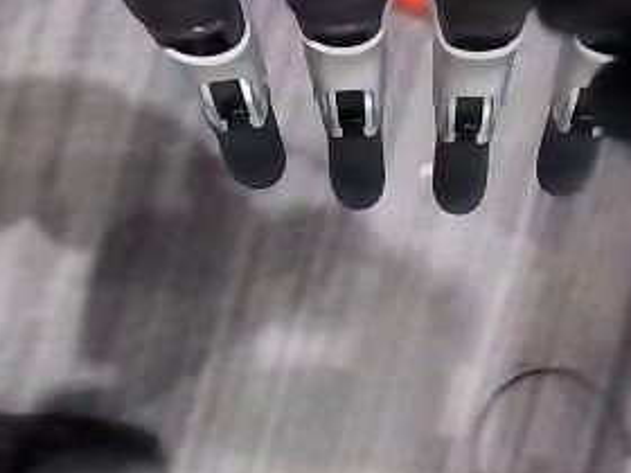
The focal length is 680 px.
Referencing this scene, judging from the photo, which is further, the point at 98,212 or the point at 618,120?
the point at 98,212

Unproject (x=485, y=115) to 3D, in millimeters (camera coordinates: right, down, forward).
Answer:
(38, -26, 152)

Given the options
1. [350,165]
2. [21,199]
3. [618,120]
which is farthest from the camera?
[21,199]

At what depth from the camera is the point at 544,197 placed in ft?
2.100

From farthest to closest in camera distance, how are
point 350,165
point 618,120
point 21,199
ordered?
1. point 21,199
2. point 350,165
3. point 618,120

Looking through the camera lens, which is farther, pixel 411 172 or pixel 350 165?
pixel 411 172

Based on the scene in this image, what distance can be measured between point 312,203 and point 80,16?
0.717ft

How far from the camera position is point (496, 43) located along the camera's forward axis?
12.4 cm

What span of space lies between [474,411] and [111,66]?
0.420 meters

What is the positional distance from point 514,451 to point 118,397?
0.363 m

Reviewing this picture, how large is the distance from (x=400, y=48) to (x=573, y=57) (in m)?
0.533

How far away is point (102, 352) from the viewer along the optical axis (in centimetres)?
58.6

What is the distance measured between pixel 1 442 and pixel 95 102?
27.1 centimetres

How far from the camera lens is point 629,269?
2.126 ft

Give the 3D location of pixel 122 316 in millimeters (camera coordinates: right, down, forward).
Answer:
(-154, 68, 590)

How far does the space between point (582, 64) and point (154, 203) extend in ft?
1.696

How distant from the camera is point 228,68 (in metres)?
0.132

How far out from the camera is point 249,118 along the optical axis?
152 millimetres

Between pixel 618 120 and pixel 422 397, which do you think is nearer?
pixel 618 120

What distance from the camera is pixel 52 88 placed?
0.595m

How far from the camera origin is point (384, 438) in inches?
23.98

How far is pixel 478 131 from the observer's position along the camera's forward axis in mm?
157

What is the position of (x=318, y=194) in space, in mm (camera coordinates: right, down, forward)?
(5, -34, 617)
